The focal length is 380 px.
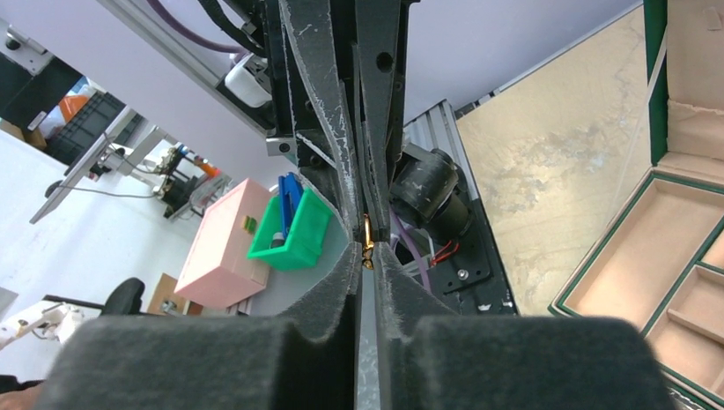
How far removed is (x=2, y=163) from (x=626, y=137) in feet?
9.98

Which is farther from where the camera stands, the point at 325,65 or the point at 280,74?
the point at 280,74

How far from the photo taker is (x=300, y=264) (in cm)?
69.7

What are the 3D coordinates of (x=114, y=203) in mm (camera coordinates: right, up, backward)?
(-1642, 11, -2564)

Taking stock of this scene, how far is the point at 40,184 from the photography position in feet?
7.69

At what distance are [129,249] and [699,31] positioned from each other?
285.4 centimetres

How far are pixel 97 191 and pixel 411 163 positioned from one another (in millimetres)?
2726

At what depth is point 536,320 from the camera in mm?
33

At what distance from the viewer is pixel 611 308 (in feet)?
1.06

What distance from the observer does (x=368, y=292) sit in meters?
0.10

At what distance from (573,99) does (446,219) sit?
0.26 metres

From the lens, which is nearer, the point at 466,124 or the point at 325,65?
the point at 325,65

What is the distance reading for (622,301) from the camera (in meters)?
0.32

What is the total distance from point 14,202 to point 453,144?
2.66 metres

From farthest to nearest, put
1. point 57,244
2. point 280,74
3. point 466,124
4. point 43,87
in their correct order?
point 57,244, point 43,87, point 466,124, point 280,74

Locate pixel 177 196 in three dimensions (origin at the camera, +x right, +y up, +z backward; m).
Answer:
(-0.773, 0.037, -1.618)

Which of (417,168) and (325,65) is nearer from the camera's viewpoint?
(325,65)

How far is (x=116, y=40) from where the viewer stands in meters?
0.67

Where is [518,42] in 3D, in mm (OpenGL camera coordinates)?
(267, 277, -645)

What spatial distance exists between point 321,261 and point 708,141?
554 mm

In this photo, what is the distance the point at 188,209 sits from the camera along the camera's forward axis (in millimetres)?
1585

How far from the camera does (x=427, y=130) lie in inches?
28.39

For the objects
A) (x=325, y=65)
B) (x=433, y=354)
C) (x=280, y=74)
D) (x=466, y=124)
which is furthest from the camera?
(x=466, y=124)
